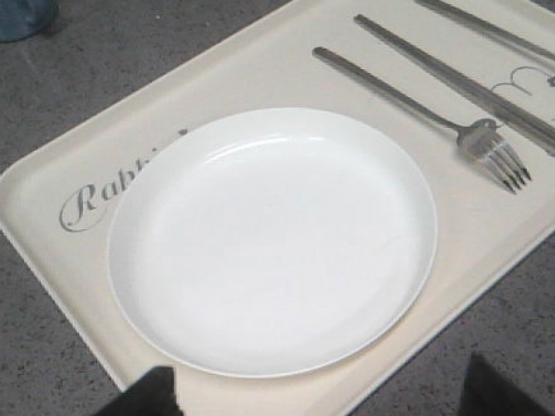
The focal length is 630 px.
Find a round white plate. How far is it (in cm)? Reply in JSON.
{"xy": [273, 240], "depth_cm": 36.4}
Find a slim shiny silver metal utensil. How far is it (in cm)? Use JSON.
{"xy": [532, 127], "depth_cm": 39.7}
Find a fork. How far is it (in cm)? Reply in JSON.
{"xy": [481, 144], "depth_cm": 38.5}
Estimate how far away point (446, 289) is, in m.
0.339
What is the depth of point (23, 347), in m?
0.342
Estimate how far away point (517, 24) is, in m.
0.455
